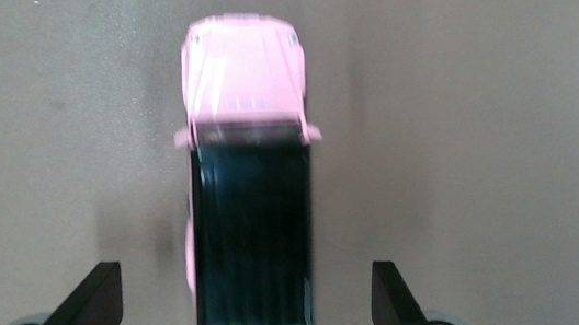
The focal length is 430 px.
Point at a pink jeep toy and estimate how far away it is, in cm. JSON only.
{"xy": [247, 136], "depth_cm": 13.8}
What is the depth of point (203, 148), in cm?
13.6
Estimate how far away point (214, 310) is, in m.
0.136
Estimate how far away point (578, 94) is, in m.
0.211
